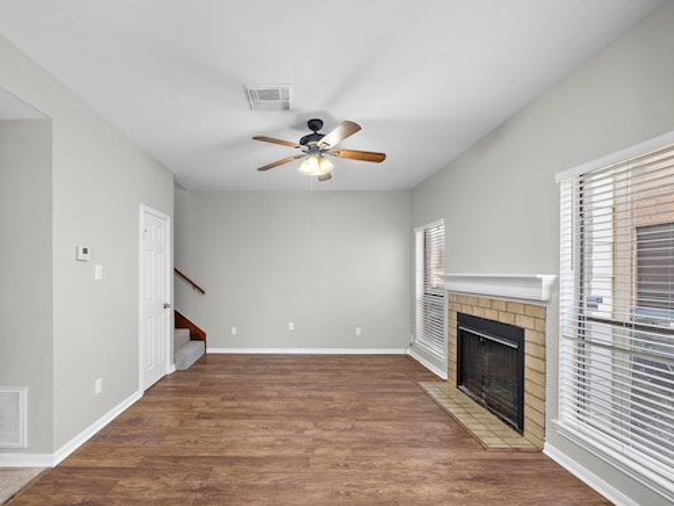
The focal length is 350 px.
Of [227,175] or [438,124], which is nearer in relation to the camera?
[438,124]

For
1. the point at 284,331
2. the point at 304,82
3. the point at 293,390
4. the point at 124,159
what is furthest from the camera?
the point at 284,331

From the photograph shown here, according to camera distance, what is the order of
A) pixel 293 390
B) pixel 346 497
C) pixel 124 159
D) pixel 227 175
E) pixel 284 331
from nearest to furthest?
pixel 346 497 < pixel 124 159 < pixel 293 390 < pixel 227 175 < pixel 284 331

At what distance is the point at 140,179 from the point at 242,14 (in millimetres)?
2394

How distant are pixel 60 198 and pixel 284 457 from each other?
2395 millimetres

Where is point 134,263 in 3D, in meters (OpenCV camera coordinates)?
(-2.07, 0.11, 3.42)

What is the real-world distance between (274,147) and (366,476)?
3.00 m

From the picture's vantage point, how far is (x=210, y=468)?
7.40 ft

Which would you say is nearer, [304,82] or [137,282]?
[304,82]

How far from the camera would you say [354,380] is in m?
4.28

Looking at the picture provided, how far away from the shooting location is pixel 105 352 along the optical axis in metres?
2.83

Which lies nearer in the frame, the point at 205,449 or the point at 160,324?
the point at 205,449

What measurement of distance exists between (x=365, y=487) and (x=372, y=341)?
360 cm

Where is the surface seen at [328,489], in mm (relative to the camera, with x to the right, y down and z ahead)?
(-60, 1444, 2115)

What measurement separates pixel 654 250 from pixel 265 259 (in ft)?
14.9

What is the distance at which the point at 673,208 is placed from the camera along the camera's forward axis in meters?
1.92

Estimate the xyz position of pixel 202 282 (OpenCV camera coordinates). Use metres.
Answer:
(-2.18, 0.48, 5.47)

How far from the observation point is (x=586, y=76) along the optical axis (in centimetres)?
237

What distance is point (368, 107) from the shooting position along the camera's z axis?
2.87m

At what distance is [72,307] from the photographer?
2.38 m

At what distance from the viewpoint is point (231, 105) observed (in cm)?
268

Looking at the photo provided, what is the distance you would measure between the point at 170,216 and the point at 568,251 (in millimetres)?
4146

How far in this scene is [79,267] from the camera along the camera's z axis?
8.16 ft
